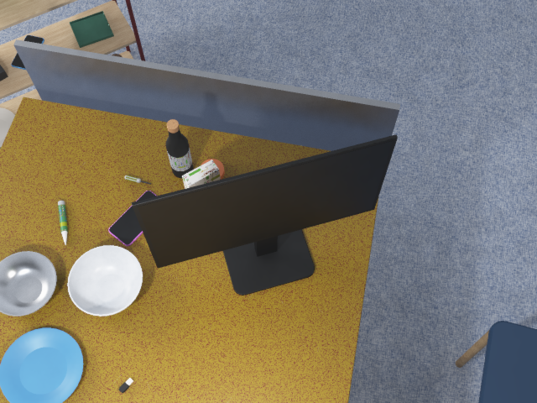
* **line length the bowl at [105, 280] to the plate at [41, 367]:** 0.26 meters
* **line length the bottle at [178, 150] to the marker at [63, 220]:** 0.37 meters
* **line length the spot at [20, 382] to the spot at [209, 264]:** 0.54 meters
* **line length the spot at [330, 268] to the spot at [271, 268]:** 0.16 meters
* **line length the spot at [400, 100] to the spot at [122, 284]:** 1.64 meters
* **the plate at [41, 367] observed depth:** 1.67 meters
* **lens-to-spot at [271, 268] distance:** 1.78 meters
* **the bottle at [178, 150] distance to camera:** 1.78 meters
